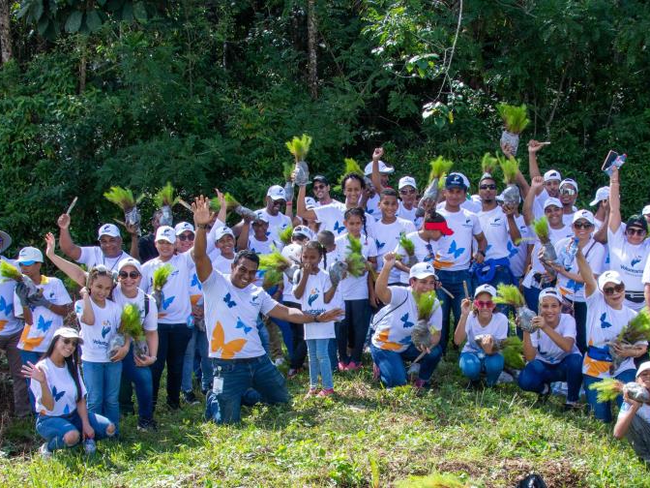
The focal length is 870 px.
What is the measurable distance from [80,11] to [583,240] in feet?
17.2

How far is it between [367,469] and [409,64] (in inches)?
175

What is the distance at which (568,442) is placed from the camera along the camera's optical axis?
7358 mm

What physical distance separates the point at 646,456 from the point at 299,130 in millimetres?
8765

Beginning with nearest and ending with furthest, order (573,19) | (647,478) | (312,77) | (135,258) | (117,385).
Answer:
(647,478), (117,385), (135,258), (573,19), (312,77)

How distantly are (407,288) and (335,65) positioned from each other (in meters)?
8.13

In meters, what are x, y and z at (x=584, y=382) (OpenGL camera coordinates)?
(2.44, -1.30, -8.08)

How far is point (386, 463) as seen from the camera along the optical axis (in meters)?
6.88

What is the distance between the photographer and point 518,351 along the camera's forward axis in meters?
8.50

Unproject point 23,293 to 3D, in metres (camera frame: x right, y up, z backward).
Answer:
(-2.95, -0.49, -8.69)

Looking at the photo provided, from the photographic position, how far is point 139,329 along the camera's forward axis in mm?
8023

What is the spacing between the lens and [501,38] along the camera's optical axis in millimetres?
14087

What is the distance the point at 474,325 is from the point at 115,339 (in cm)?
344

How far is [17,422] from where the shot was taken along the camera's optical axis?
903 cm

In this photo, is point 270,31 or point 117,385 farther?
point 270,31

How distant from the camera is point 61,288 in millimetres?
8769

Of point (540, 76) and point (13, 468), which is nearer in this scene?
point (13, 468)

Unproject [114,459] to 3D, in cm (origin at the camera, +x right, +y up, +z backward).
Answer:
(-175, -180, -736)

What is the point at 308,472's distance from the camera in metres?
6.74

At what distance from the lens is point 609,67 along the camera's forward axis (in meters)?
14.3

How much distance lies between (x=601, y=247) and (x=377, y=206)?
2808 millimetres

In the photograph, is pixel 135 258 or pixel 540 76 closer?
pixel 135 258

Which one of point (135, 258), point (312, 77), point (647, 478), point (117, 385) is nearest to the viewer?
point (647, 478)
